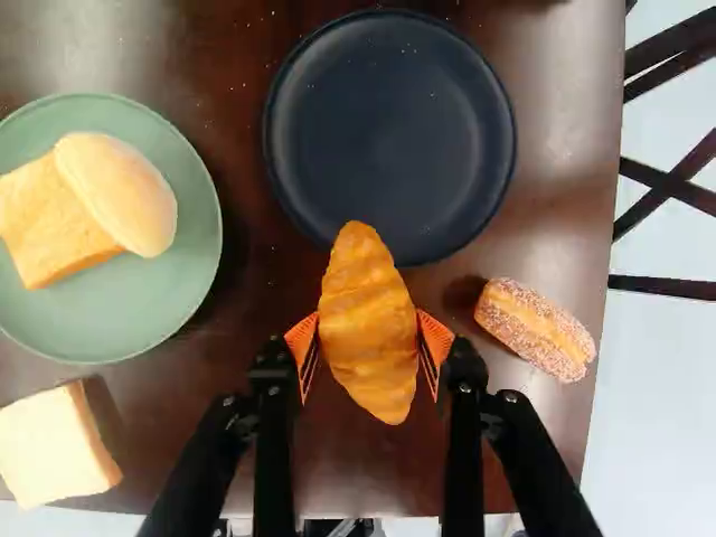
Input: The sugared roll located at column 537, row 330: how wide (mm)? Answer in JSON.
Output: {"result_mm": 59}
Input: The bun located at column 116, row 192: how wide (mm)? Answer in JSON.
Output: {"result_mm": 63}
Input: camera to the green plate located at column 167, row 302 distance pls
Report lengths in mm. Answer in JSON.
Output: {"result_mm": 266}
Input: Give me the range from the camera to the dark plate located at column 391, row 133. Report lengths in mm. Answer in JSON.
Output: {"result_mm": 280}
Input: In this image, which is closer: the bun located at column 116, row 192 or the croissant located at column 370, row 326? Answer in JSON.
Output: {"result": "croissant"}
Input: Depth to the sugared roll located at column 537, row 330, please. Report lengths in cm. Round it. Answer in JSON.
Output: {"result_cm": 25}
